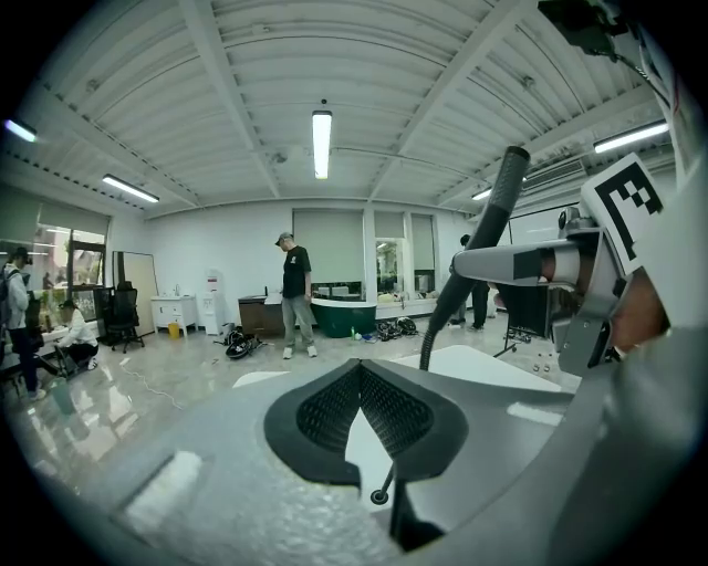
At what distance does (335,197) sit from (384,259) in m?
1.677

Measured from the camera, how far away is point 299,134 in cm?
156.3

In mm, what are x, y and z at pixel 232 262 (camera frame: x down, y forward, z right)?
(-368, 2868, -2460)

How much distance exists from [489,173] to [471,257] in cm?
333.6

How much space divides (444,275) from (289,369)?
3.853 m

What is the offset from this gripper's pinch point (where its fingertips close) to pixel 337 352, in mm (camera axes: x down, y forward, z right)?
(926, 2078, -269)

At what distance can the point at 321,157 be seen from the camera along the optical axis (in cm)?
168.0

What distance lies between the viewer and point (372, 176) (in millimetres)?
2681

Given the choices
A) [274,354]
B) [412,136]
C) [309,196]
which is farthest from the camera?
[309,196]

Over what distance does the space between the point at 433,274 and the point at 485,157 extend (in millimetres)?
2792

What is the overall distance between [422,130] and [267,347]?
3.595 metres

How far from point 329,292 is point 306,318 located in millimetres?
1378

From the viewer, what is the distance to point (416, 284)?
392.2 centimetres

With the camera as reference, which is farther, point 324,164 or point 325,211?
point 325,211

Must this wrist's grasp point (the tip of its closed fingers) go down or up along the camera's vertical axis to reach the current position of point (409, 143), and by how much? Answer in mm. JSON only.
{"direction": "up", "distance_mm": 1716}

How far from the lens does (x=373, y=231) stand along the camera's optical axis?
3.493m

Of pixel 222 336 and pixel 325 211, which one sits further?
pixel 325 211

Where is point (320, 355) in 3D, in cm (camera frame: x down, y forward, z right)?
(99.3, 209.2, -48.8)

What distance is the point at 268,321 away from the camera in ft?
8.420

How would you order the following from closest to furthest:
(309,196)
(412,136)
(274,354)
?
(412,136) → (274,354) → (309,196)

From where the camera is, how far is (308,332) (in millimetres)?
2149

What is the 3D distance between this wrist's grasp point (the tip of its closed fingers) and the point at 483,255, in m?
0.126

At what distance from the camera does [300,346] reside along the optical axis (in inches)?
92.40

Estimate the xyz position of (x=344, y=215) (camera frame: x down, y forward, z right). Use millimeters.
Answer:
(-1421, 3441, -265)

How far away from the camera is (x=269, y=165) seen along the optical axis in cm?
203.7

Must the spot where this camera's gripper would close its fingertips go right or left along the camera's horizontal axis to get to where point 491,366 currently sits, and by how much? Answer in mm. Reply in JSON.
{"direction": "right", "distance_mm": 732}
